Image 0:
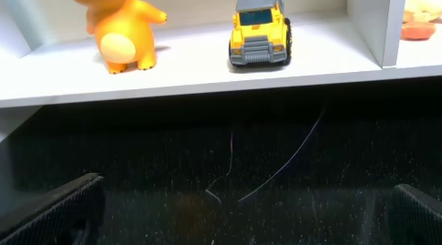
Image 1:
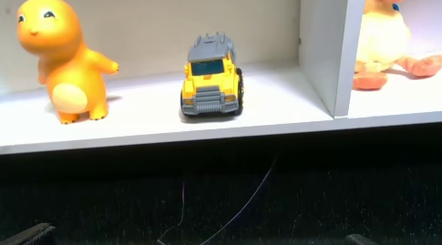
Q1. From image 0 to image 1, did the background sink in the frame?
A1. yes

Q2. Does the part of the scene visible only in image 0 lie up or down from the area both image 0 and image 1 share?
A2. down

